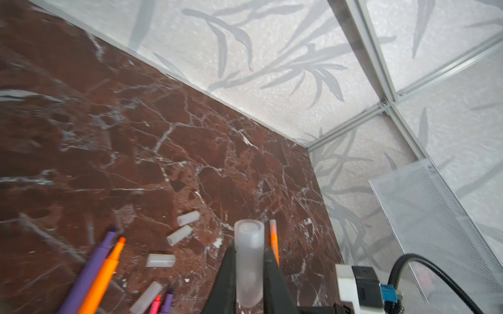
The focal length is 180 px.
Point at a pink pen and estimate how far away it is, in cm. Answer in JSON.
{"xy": [156, 303], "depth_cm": 23.5}
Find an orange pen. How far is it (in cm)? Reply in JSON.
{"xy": [100, 285], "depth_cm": 20.5}
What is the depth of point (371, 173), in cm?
72.8
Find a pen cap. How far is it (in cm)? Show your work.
Position in the image: (156, 259)
Endpoints: (147, 260), (175, 260)
Size in pixels = 175 - 147 = 28 px
Real size ≈ 4.0 cm
Distance = focal length * real size / size in pixels = 180 * 4.0 / 28 = 25.7 cm
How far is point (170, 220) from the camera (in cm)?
30.0
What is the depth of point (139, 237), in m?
0.261
